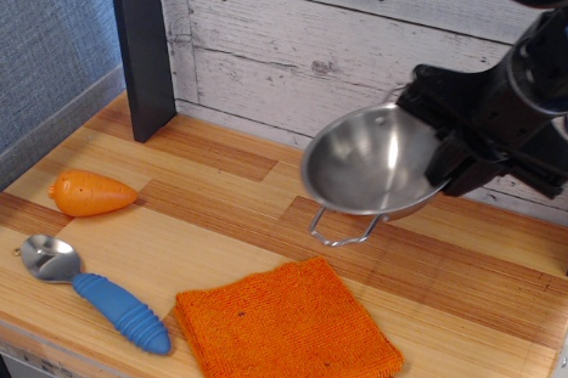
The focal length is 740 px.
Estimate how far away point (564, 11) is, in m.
0.252
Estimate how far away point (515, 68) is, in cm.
33.3
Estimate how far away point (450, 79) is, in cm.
37.8
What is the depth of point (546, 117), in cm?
33.5
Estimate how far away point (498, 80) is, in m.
0.364
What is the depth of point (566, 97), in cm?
33.2
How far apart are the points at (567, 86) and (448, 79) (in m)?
0.073
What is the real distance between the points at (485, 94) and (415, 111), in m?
0.039
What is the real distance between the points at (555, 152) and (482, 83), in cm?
5.2
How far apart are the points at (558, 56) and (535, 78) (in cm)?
1.8
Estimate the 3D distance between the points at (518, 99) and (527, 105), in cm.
0.5
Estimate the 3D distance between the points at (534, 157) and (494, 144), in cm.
2.2
